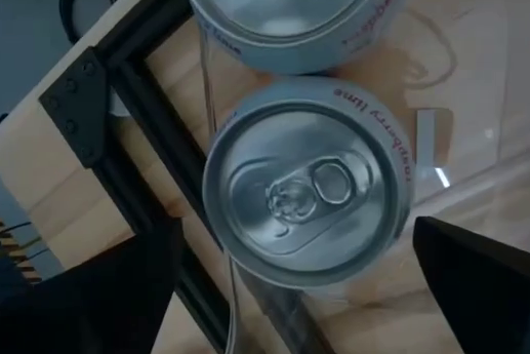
offset to the black frame rail, gripper frame = left 116 millimeters, then up 49 millimeters, then forward 143 millimeters
